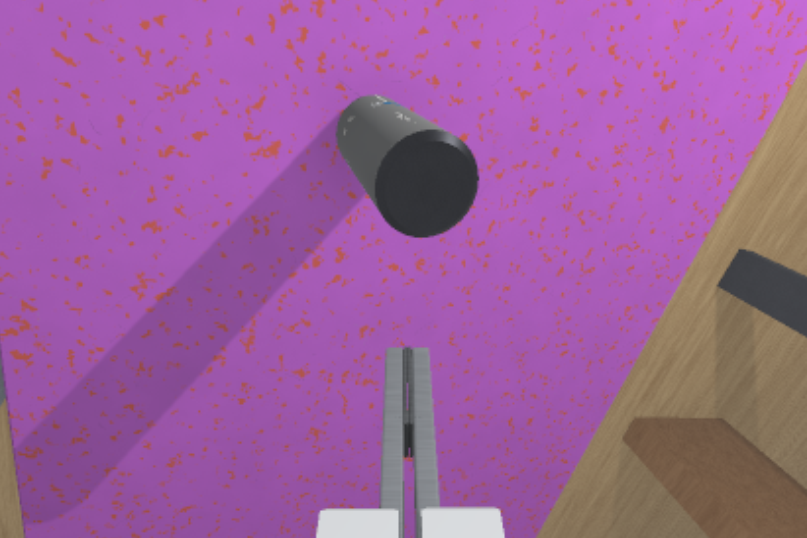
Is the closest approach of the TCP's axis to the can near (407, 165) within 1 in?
Yes

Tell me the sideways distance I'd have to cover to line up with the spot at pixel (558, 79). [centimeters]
11.6 cm right

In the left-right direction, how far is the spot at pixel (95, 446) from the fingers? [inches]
10.4 in left

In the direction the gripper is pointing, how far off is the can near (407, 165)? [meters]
0.117 m

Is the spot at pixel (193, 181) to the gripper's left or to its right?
Left

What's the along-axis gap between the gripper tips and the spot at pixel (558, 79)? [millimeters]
288 mm

